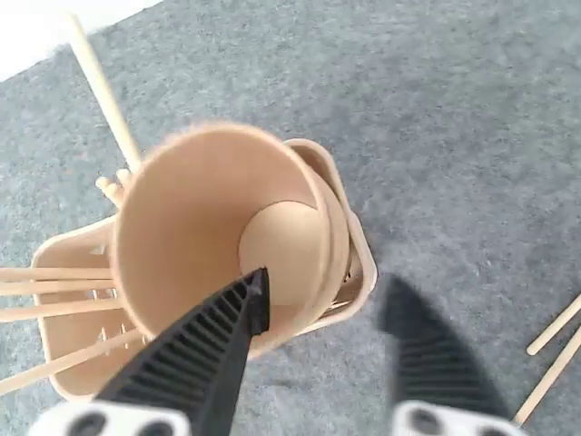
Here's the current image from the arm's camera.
the spot at (59, 108) depth (from camera) ... 43.1 centimeters
real distance the spot at (59, 108) to the spot at (551, 16) ... 46.1 centimeters
depth of the spot at (388, 260) ... 31.3 centimeters
est. distance the spot at (388, 260) to the spot at (522, 153) ... 12.4 centimeters
Euclidean distance the spot at (552, 18) to the spot at (547, 28) ... 0.9 centimeters
the spot at (224, 22) distance to camera ... 38.7 centimeters
the spot at (522, 153) z-depth ... 30.1 centimeters
depth of the spot at (551, 16) ... 31.2 centimeters
